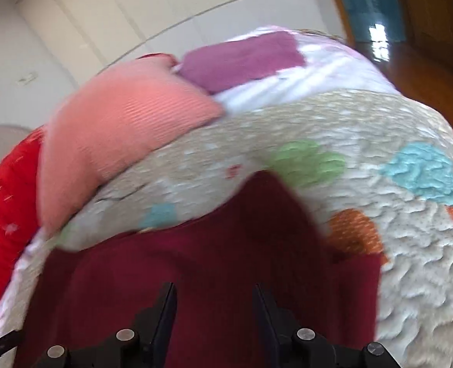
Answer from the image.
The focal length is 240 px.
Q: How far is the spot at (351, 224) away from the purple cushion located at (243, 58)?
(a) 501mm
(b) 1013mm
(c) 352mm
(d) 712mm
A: a
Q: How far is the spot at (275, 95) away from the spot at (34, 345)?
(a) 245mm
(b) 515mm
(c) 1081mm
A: b
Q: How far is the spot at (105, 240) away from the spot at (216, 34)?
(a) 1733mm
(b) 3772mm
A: a
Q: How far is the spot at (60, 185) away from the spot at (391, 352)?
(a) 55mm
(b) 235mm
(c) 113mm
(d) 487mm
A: d
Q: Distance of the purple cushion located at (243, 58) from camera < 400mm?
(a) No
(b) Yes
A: a
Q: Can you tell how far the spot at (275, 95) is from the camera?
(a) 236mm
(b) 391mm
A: b
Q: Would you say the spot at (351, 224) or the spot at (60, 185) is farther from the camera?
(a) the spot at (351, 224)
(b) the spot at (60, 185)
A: b
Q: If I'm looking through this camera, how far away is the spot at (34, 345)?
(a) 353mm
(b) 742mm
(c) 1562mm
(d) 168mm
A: d
